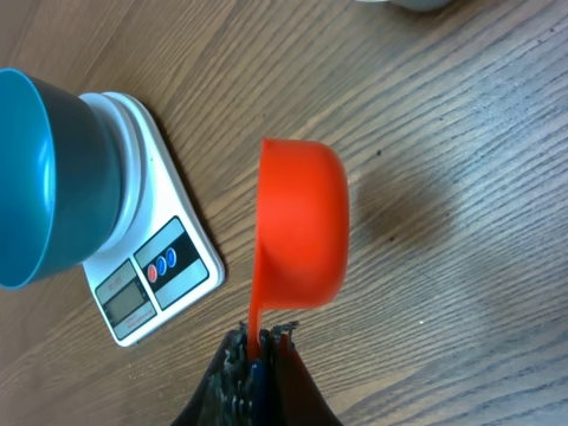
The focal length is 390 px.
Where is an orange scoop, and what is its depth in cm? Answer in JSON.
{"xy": [303, 220], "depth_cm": 11.9}
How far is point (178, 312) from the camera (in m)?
0.316
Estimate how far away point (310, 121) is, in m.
0.255
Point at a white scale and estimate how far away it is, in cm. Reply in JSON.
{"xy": [154, 270], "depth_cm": 31.9}
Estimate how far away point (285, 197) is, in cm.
11.9
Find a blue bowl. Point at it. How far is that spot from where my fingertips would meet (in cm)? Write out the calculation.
Where the fingertips would meet: pixel (267, 352), depth ≈ 9.5 cm
Blue bowl: pixel (40, 155), depth ≈ 36.3 cm
Ahead = object depth − fingertip depth = 36.3 − 9.5 = 26.8 cm
Right of the fingertips ≈ -21.6 cm
Down from the fingertips ≈ -8.7 cm
Straight-line distance = √(ahead² + right² + down²) = √(26.8² + (-21.6)² + (-8.7)²) = 35.5 cm
